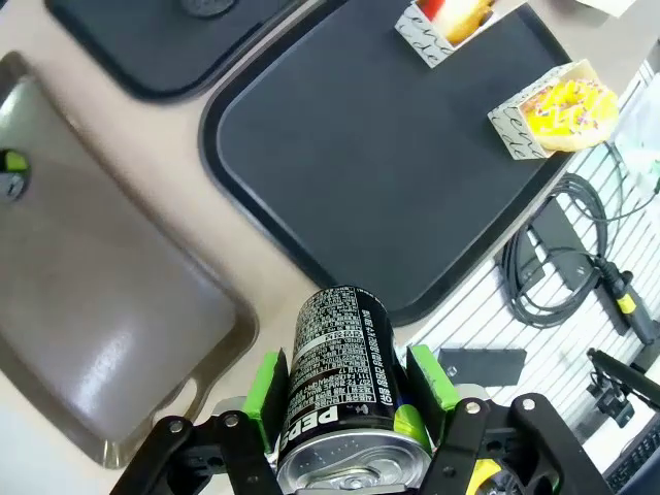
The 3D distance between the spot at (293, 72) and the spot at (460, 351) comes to 43.6 cm.
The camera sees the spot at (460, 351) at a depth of 52.4 cm.
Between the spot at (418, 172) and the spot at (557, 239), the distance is 32.4 cm.
